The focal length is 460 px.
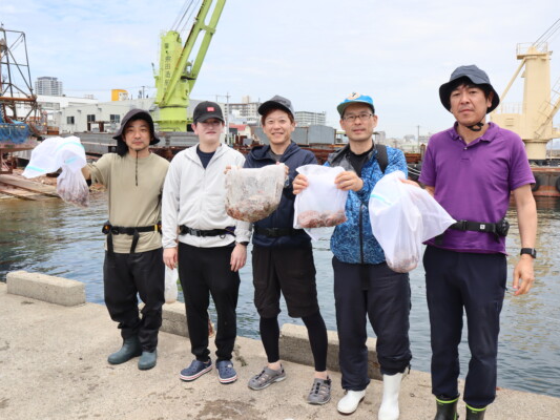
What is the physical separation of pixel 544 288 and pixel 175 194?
7782 mm

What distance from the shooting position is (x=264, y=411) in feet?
9.36

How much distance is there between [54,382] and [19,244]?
981 cm

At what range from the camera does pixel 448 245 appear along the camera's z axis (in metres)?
2.44

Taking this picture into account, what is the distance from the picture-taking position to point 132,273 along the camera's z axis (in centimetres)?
351

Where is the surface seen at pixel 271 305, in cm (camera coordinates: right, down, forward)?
(-6, 64, 309)

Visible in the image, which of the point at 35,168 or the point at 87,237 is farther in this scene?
the point at 87,237

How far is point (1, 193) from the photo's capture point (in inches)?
825

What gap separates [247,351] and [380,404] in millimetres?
1313

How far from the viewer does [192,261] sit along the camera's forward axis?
3.27 m

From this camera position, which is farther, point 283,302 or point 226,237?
point 283,302

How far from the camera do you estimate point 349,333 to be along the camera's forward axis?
281 cm

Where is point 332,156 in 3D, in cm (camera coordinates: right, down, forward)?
(33, -34, 290)

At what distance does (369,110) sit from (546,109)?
29.6 metres

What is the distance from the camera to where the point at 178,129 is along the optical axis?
103ft

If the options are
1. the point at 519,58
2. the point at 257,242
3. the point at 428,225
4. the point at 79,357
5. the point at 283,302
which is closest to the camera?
the point at 428,225

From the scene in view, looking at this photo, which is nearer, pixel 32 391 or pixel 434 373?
pixel 434 373

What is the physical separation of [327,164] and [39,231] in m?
12.9

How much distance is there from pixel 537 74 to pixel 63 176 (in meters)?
30.6

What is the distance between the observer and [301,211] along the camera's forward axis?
262 cm

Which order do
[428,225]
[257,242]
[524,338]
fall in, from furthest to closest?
[524,338]
[257,242]
[428,225]

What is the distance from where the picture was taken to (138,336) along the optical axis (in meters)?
3.73

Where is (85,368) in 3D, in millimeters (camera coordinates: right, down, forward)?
(-1494, 1216, 3522)
